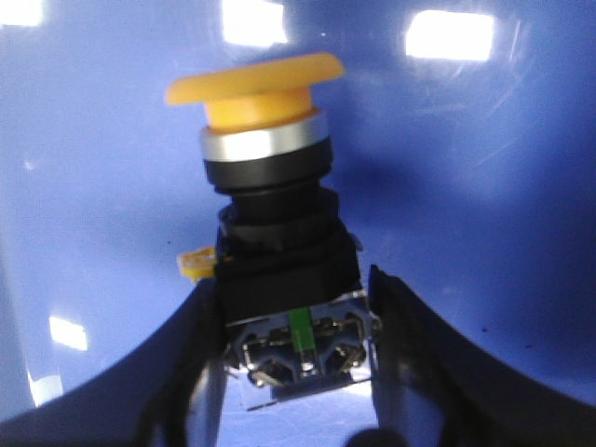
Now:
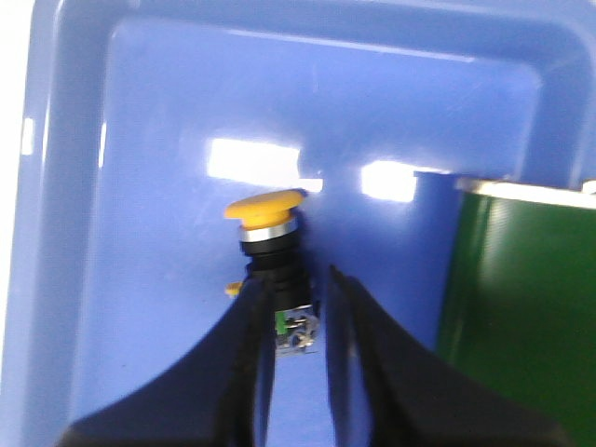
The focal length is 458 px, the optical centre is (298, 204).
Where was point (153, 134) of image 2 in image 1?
out of view
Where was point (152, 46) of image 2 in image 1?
out of view
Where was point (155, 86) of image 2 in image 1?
out of view
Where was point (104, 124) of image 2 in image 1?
out of view
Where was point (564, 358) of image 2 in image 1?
out of view
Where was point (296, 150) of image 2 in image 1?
out of view
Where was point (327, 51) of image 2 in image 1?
out of view
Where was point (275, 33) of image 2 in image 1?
out of view
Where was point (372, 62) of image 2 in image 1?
out of view
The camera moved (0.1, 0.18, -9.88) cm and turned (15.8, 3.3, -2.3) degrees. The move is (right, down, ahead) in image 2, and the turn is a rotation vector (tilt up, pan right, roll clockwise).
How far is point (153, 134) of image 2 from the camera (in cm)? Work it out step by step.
Same point in image 1: out of view, so can't triangulate
Estimated depth ≈ 21.3 cm
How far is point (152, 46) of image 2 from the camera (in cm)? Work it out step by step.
Same point in image 1: out of view, so can't triangulate
Estimated depth ≈ 20.8 cm
